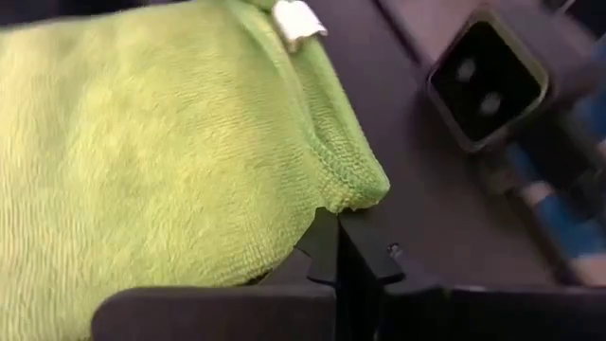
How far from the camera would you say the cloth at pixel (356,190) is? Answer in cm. Approximately 11.5 cm.
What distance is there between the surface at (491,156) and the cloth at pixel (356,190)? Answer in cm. Just about 6.8 cm.
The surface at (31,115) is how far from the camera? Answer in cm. Looks like 12.7 cm.
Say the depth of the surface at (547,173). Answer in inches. Estimated at 4.7 in.
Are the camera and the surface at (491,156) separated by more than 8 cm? yes
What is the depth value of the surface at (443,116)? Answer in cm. Maybe 14.6 cm.
